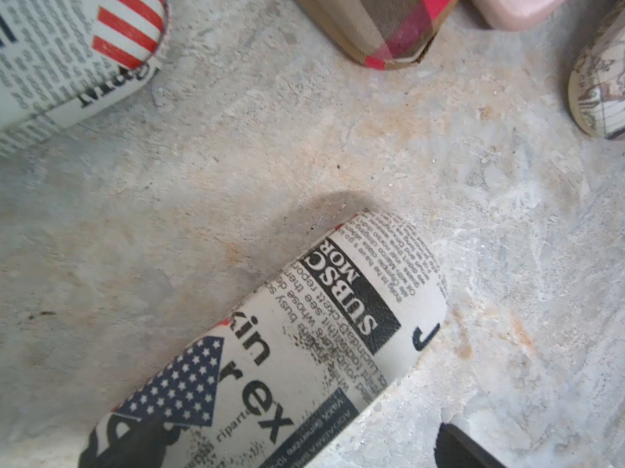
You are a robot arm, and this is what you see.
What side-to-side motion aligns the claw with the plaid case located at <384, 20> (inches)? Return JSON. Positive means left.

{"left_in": -1.2}

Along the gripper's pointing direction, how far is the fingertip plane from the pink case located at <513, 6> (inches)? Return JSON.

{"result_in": 4.2}

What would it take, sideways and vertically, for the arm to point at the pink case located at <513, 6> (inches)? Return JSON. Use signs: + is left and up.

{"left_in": -3.8, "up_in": 4.9}

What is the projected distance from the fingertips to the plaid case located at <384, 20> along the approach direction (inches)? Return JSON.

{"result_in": 3.0}

